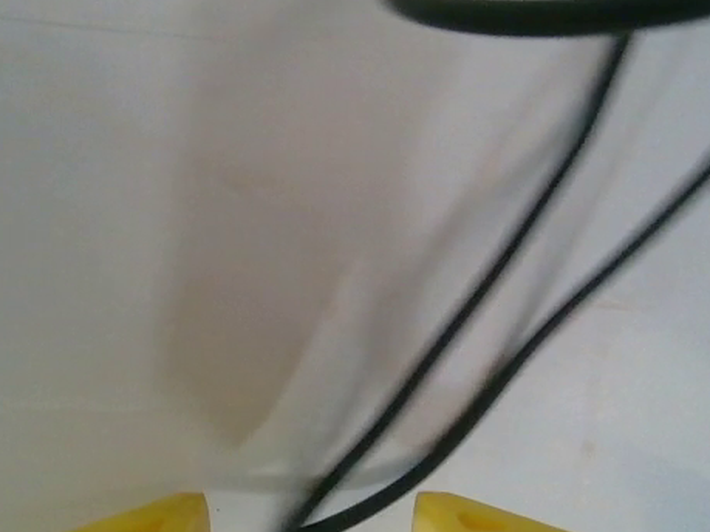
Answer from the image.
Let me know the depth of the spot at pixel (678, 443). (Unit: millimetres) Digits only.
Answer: 166
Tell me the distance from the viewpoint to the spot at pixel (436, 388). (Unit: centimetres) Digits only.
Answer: 11.6
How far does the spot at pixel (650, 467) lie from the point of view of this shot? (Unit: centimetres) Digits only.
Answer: 16.2
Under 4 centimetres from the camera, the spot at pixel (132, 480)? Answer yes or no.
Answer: no
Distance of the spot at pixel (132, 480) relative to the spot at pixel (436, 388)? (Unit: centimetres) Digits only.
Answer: 5.7
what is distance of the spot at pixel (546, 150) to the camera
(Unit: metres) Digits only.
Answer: 0.118
